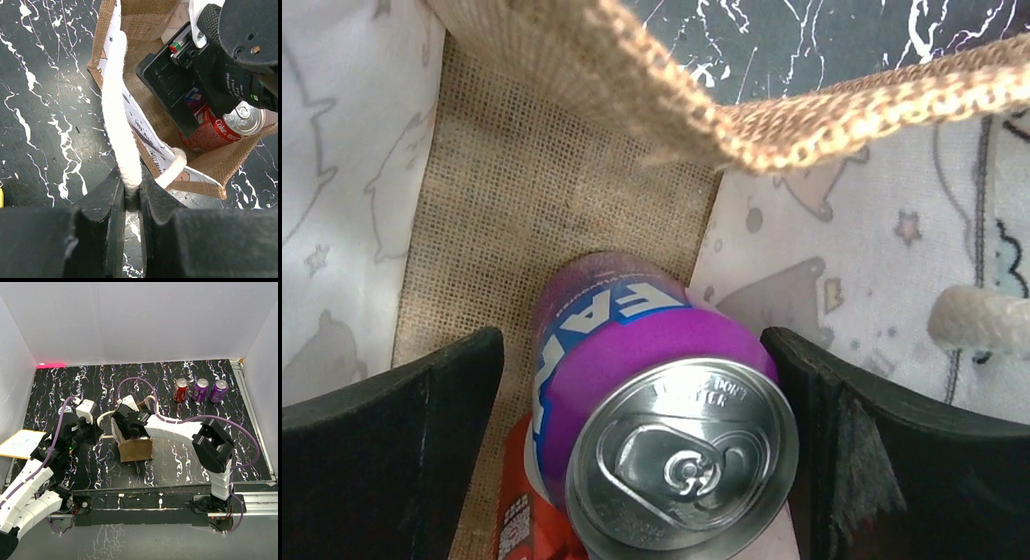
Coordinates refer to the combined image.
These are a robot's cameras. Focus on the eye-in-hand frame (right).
Input: How far is the can located at column 674, row 385 displaced sideways from the gripper fingers? Answer in a sentence.
Output: That's 1.1 cm right.
Input: how far away is the can located at column 674, row 385 from the camera in this shot
Tell me briefly.
Output: Looks like 9.5 cm.
